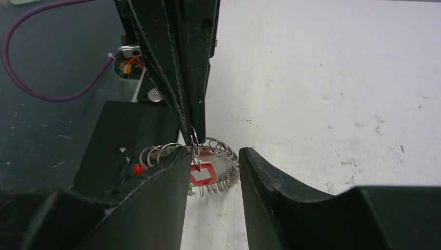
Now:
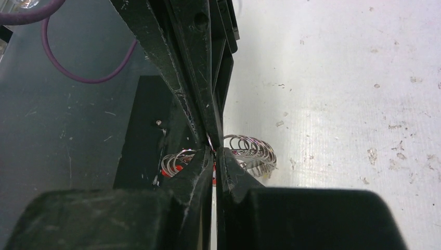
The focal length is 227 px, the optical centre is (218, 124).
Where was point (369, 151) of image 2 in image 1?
[327, 184]
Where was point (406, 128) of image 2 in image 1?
[355, 165]
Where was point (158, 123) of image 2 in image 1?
[122, 150]
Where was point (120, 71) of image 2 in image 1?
[84, 93]
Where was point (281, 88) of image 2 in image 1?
[249, 124]
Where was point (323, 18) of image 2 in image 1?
[284, 67]
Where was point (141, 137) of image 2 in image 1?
[99, 164]
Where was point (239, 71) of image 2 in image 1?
[209, 104]
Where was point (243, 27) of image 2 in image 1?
[214, 66]
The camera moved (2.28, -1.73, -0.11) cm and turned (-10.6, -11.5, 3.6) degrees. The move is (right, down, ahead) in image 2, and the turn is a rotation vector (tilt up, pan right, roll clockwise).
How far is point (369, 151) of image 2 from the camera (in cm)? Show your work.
Same point in image 1: (327, 184)
Lens distortion: small
With the camera's turn undone = (327, 184) rotated by (10.6, 11.5, -3.6) degrees = (388, 136)
Disparity in x = 388 - 369 = 19 px
Pixels from centre = 388 - 218 = 170 px
Depth = (focal length * move right - pixels from centre * move ahead) / disparity = (227 * 2.28 - 170 * (-0.11)) / 19 = (517.56 - (-18.7)) / 19 = 536.26 / 19 = 28.2 cm
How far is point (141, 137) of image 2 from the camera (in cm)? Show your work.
Same point in image 1: (99, 164)
Lens distortion: small
With the camera's turn undone = (99, 164) rotated by (10.6, 11.5, -3.6) degrees = (155, 125)
Disparity in x = 155 - 141 = 14 px
Pixels from centre = 155 - 218 = -63 px
Depth = (focal length * move right - pixels from centre * move ahead) / disparity = (227 * 2.28 - (-63) * (-0.11)) / 14 = (517.56 - 6.93) / 14 = 510.63 / 14 = 36.5 cm
